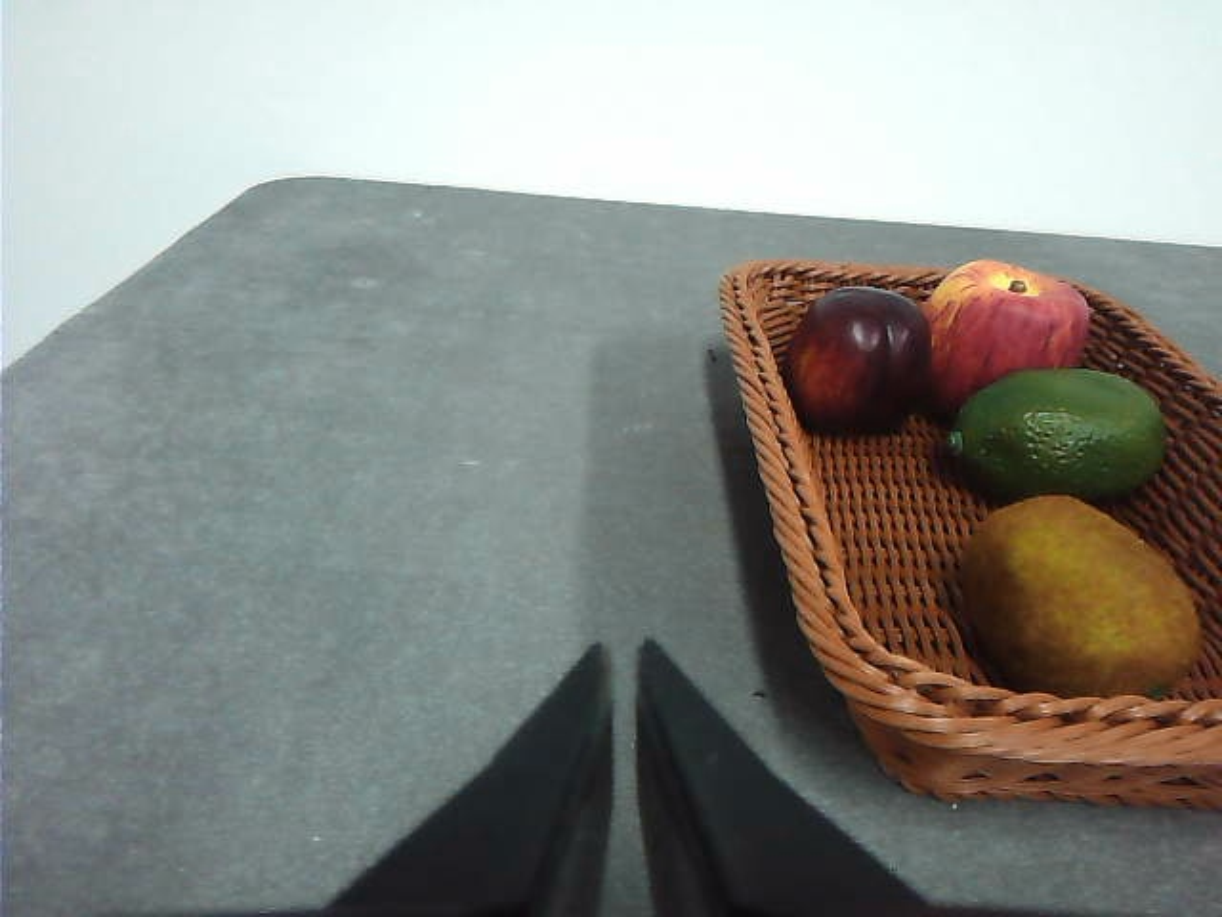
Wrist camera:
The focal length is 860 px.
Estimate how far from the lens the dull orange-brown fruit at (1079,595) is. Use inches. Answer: 9.7 inches.
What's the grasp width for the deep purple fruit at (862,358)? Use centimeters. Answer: 6.1 centimeters.
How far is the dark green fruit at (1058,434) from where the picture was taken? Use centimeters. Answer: 32.8 centimeters.
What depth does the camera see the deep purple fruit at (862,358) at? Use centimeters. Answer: 36.5 centimeters.
